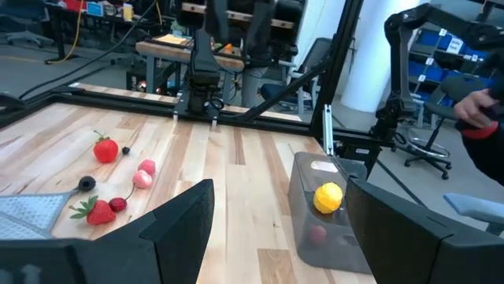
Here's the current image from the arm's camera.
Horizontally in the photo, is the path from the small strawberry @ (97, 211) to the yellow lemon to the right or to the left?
Right

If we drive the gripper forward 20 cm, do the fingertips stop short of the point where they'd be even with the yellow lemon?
Yes

